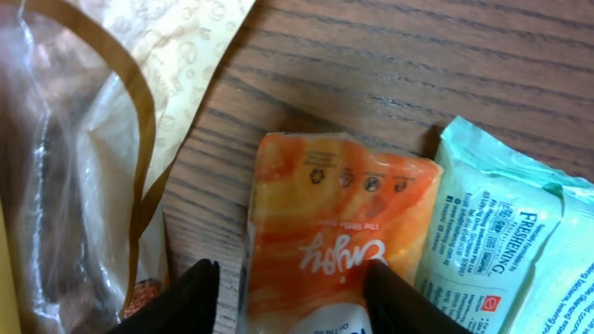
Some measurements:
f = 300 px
From the hand's current position, the teal packet at column 506, row 270 is to the right.
Relative to where the jaws point in the wrist view, the teal packet at column 506, row 270 is 0.8 centimetres up.
To touch the orange packet at column 341, row 207, the robot must shift its gripper 1.3 centimetres to the right, 2.7 centimetres up and 0.2 centimetres back.
